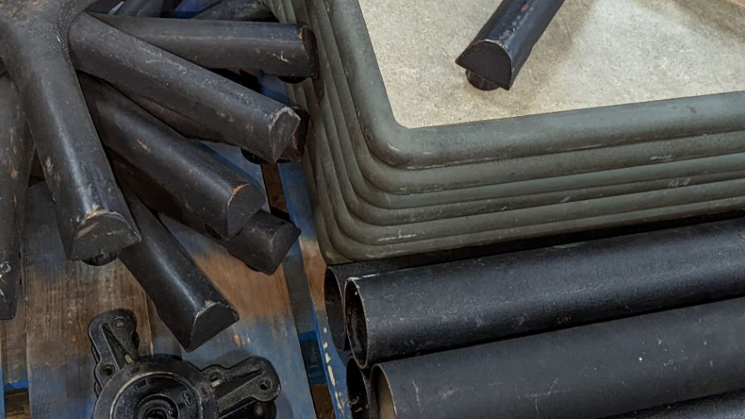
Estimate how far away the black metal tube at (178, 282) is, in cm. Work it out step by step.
Opposite edges: (125, 196), (231, 325)
True size ~ 19.4 cm
Size in the image = sqrt((231 - 125)**2 + (325 - 196)**2) = 167 px
Focal length ~ 1120 px
Depth = focal length * true size / size in the image = 1120 * 19.4 / 167 = 130.1 cm
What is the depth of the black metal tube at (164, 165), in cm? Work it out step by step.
Opposite edges: (81, 78), (259, 210)
True size ~ 25.3 cm
Size in the image = sqrt((259 - 81)**2 + (210 - 78)**2) = 222 px
Depth = focal length * true size / size in the image = 1120 * 25.3 / 222 = 127.6 cm
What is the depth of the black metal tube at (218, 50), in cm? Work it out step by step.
Opposite edges: (98, 19), (306, 31)
True size ~ 25.8 cm
Size in the image = sqrt((306 - 98)**2 + (31 - 19)**2) = 208 px
Depth = focal length * true size / size in the image = 1120 * 25.8 / 208 = 138.9 cm
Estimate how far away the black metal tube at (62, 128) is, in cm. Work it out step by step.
Opposite edges: (36, 41), (106, 258)
True size ~ 23.9 cm
Size in the image = sqrt((106 - 36)**2 + (258 - 41)**2) = 228 px
Depth = focal length * true size / size in the image = 1120 * 23.9 / 228 = 117.4 cm
